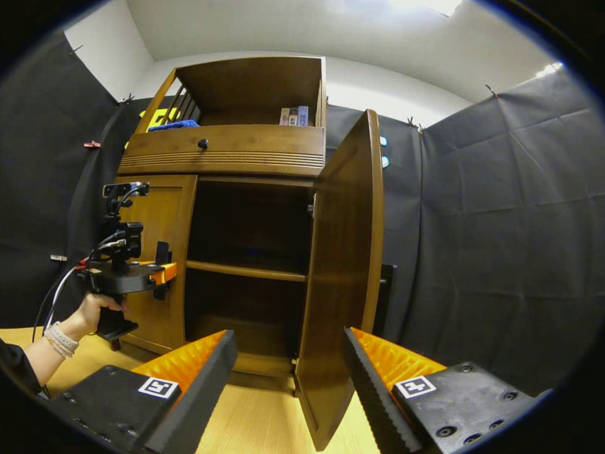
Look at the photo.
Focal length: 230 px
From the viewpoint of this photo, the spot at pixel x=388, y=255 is one hundred seven centimetres away.
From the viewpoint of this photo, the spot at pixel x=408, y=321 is one hundred one centimetres away.
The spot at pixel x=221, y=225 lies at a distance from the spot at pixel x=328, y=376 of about seventy-three centimetres.
